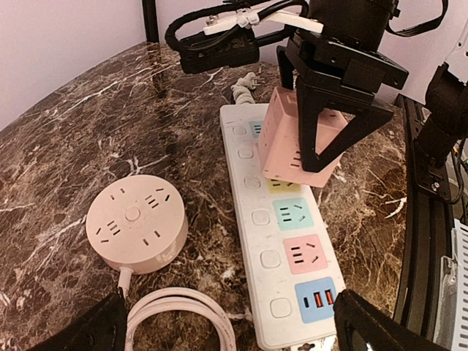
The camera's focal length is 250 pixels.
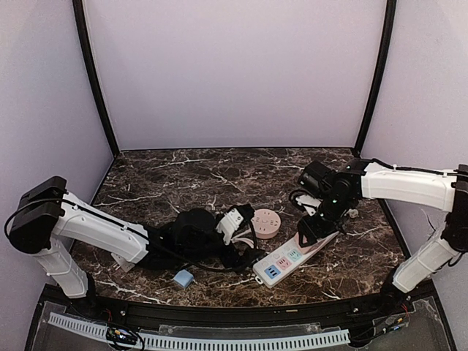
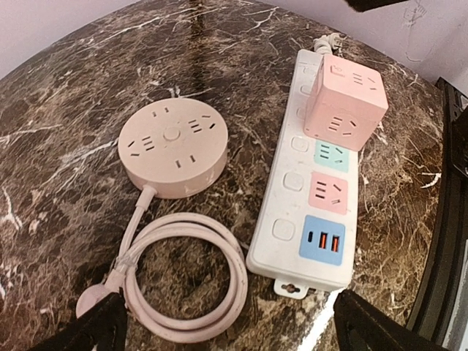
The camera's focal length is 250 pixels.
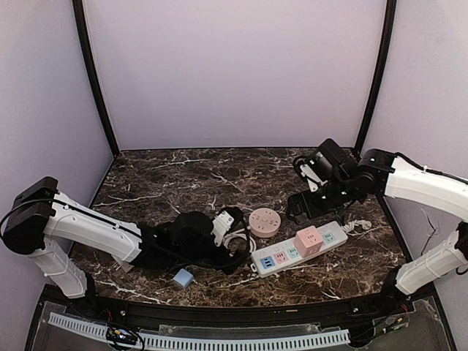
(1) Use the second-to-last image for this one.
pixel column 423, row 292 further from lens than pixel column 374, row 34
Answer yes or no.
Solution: No
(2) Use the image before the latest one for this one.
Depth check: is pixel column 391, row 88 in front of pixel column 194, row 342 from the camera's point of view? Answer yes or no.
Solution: No
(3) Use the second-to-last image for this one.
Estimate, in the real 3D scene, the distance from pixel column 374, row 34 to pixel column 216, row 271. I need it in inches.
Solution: 23.2 in
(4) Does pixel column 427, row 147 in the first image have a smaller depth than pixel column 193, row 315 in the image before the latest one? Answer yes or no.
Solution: No
